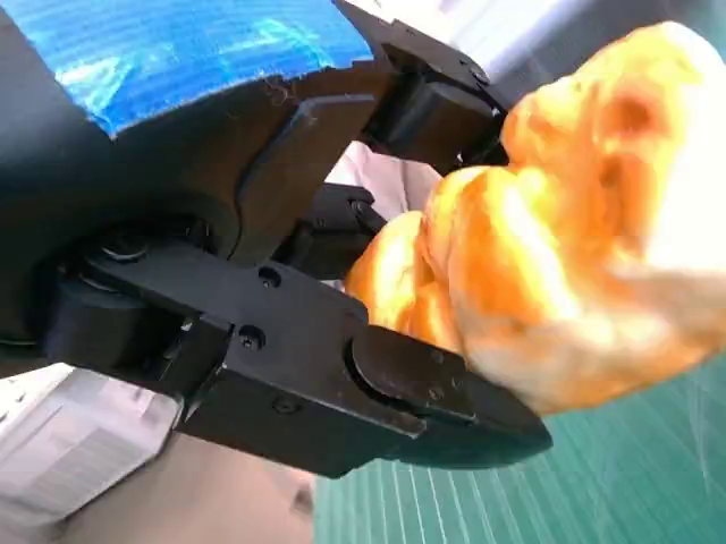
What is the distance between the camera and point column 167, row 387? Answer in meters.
Its depth is about 0.068 m.
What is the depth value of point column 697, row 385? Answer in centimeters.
I'd say 15.1 cm.
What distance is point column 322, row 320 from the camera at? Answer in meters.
About 0.072 m.
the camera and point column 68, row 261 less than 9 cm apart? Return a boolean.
True
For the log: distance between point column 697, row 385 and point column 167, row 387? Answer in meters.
0.168 m
